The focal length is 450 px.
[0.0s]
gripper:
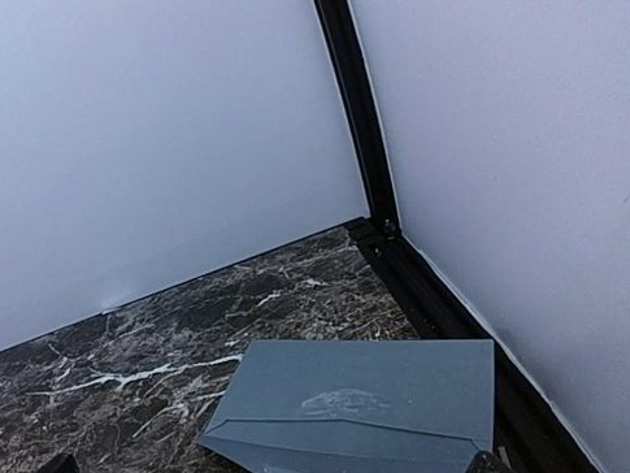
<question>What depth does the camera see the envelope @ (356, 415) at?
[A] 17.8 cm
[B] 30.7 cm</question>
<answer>[B] 30.7 cm</answer>
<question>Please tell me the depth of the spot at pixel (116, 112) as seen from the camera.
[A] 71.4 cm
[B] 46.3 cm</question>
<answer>[B] 46.3 cm</answer>
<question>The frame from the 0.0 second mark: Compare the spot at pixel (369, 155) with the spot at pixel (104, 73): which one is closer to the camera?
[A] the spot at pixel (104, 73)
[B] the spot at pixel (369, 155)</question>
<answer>[A] the spot at pixel (104, 73)</answer>
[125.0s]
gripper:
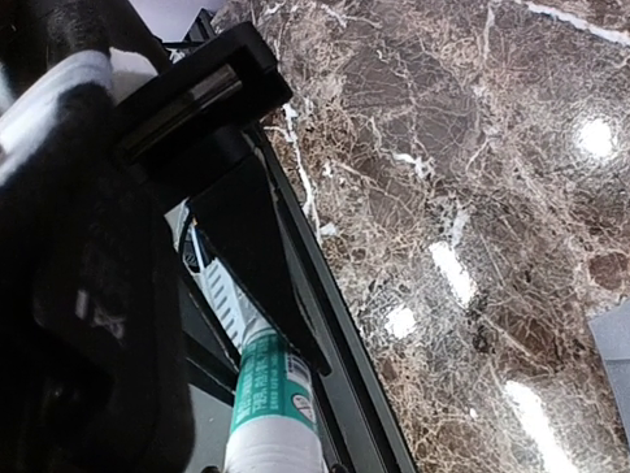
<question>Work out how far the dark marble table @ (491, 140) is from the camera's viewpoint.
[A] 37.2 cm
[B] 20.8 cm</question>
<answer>[B] 20.8 cm</answer>
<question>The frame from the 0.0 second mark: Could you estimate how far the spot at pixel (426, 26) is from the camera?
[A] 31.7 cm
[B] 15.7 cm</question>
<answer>[A] 31.7 cm</answer>
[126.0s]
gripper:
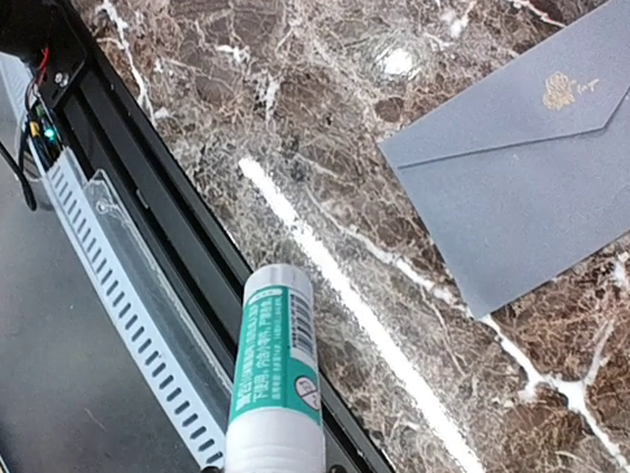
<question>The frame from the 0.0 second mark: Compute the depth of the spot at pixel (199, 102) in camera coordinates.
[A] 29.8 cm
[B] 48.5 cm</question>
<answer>[B] 48.5 cm</answer>
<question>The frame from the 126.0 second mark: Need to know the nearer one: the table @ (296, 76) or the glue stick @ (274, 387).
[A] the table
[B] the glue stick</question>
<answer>[B] the glue stick</answer>
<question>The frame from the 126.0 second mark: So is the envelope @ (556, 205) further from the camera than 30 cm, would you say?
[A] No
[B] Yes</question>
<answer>[A] No</answer>
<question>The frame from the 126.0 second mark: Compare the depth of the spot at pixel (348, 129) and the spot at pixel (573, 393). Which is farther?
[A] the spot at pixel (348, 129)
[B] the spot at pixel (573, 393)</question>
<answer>[A] the spot at pixel (348, 129)</answer>
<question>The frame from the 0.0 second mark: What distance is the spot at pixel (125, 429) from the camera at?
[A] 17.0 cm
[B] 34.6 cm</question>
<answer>[B] 34.6 cm</answer>
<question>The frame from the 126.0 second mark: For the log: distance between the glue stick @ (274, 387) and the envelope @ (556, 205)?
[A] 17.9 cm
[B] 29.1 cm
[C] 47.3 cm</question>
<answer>[A] 17.9 cm</answer>
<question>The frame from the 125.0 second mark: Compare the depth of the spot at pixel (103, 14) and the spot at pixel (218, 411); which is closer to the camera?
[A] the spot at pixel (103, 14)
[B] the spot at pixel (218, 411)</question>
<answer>[A] the spot at pixel (103, 14)</answer>
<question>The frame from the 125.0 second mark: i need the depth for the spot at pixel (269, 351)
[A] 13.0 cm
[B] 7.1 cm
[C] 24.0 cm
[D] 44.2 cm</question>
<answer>[A] 13.0 cm</answer>
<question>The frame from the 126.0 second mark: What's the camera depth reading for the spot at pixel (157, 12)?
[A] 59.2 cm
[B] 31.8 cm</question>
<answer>[B] 31.8 cm</answer>
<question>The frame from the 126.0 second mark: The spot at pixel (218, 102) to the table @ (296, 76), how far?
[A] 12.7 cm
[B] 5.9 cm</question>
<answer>[B] 5.9 cm</answer>
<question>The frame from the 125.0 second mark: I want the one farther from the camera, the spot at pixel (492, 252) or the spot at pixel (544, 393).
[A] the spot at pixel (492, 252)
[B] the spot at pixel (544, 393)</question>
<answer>[A] the spot at pixel (492, 252)</answer>
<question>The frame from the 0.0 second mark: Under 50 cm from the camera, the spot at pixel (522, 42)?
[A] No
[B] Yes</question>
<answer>[B] Yes</answer>
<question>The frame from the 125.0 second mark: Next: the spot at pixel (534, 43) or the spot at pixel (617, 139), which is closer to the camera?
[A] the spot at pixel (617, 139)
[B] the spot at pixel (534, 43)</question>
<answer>[A] the spot at pixel (617, 139)</answer>
